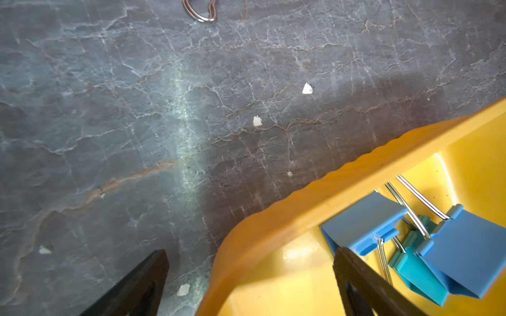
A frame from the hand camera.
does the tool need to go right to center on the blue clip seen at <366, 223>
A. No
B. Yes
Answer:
B. Yes
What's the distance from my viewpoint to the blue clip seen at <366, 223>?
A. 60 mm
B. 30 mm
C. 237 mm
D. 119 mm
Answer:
D. 119 mm
